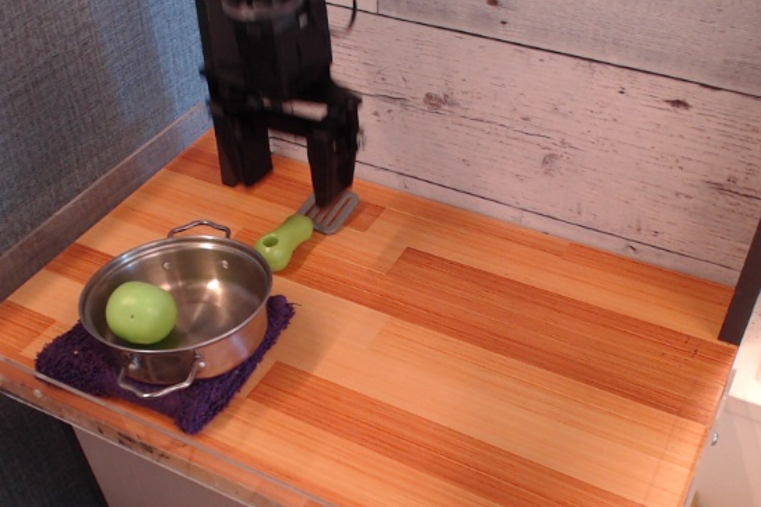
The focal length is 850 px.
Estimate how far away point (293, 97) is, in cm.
44.2
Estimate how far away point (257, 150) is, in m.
0.501
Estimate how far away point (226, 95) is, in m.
0.471
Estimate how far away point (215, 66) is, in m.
0.473
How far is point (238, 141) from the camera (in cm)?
48.2
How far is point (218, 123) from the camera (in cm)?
47.5
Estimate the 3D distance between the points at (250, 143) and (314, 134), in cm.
6.4
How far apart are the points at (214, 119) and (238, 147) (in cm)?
2.0
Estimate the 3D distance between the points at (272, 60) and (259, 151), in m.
0.081
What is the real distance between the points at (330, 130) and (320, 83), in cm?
2.9
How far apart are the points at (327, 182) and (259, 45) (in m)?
0.078
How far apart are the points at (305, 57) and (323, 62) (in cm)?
1.8
